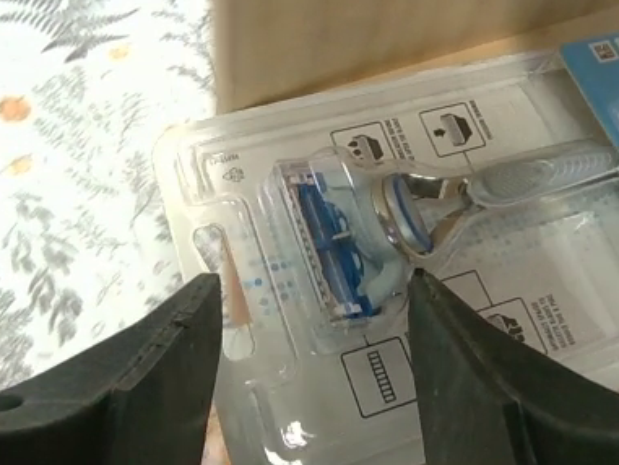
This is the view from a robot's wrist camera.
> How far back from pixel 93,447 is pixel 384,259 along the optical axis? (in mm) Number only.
89
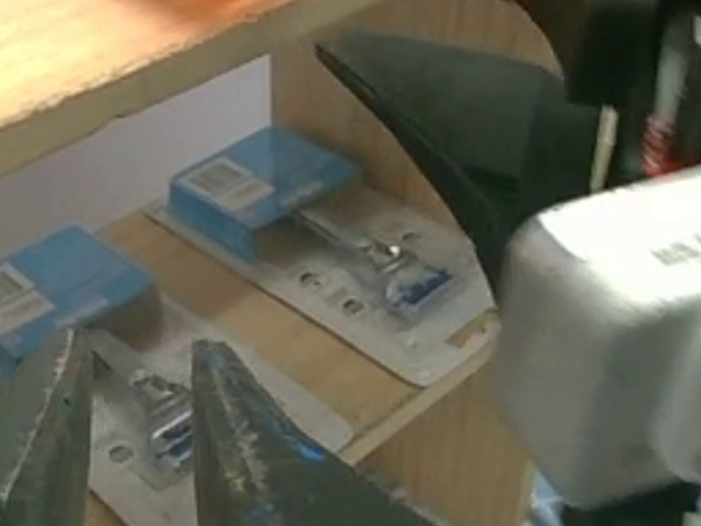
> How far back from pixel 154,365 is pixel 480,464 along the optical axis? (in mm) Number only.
189
